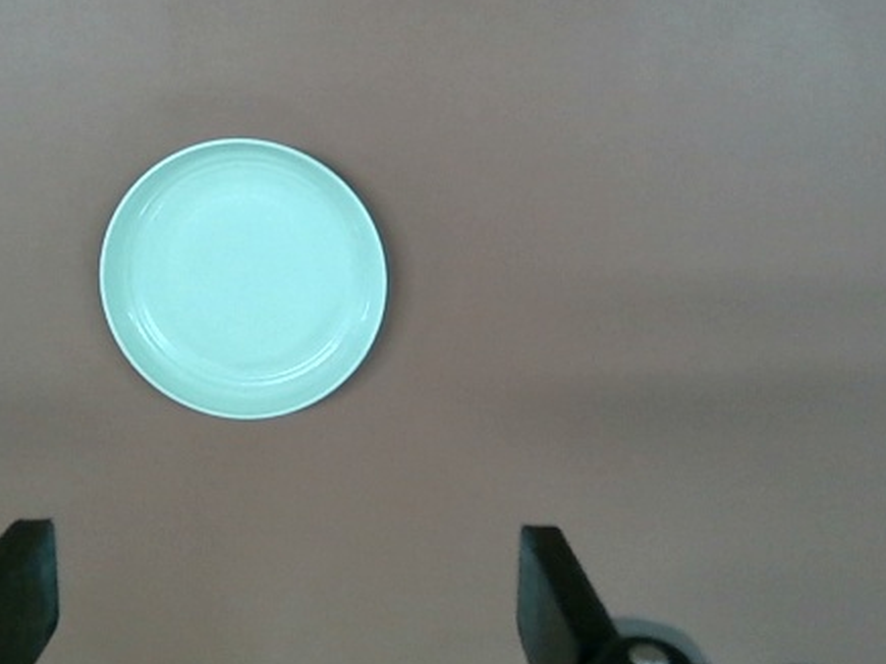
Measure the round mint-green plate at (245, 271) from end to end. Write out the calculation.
Real size: about 19.8 cm
Endpoints: (100, 279), (385, 279)
Apparent size = 385 - 100 = 285 px
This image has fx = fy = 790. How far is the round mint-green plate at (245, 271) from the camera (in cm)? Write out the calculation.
Distance = focal length * real size / apparent size = 790 * 19.8 / 285 = 54.9 cm
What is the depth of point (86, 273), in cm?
57.2
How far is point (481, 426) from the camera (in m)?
0.581
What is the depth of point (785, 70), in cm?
53.0
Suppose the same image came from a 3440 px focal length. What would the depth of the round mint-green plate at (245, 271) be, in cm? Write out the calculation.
Distance = focal length * real size / apparent size = 3440 * 19.8 / 285 = 239.0 cm
